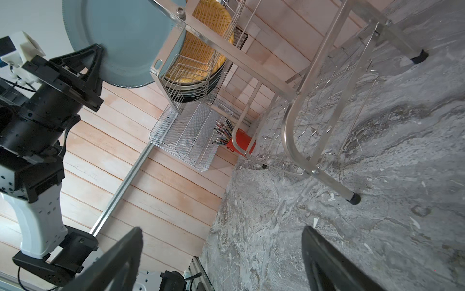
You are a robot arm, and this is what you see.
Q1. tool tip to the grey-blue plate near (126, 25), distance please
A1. The grey-blue plate near (126, 25) is 36.4 centimetres away.

